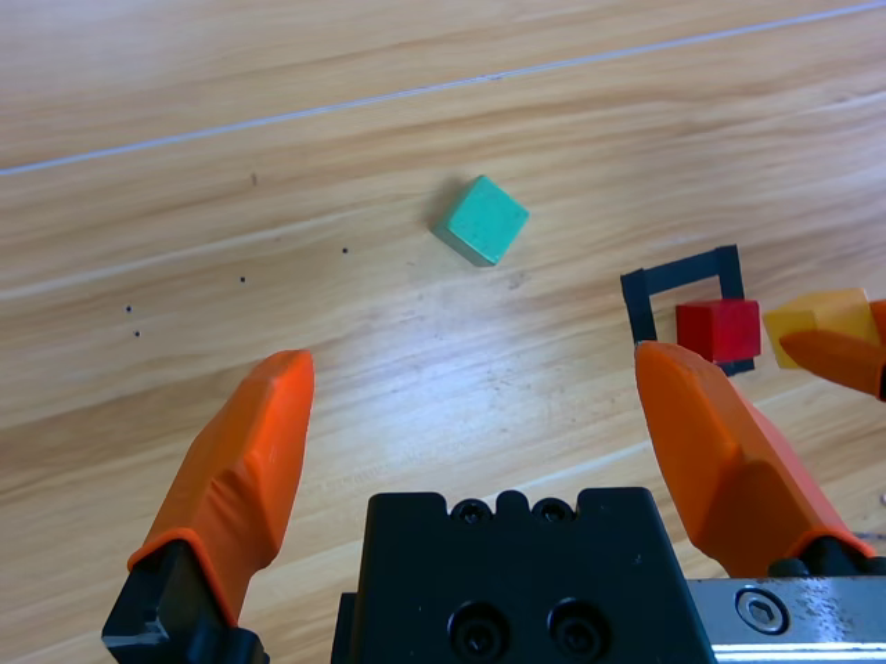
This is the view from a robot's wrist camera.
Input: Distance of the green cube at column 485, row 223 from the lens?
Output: The green cube at column 485, row 223 sits about 13.1 inches away.
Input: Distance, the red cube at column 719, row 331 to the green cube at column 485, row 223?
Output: That's roughly 7.2 inches.
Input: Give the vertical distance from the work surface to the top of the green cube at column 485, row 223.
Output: It reaches 1.6 inches.
